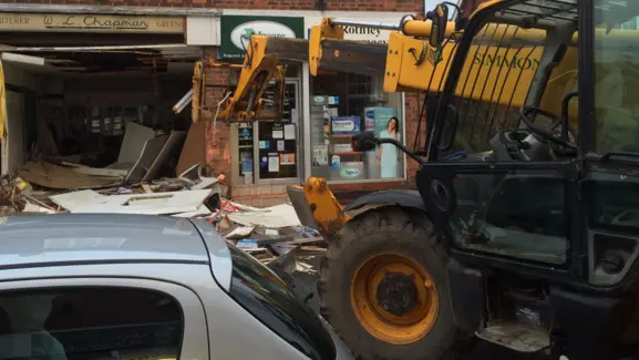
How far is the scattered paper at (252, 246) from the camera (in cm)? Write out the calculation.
Endpoints: (236, 244), (265, 249)
True span ≈ 35.9 cm
Apparent span = sqrt((265 - 236)^2 + (249 - 244)^2) = 29 px
Focal length ≈ 580 px
Distance = focal length * true span / apparent span = 580 * 35.9 / 29 = 718.0 cm
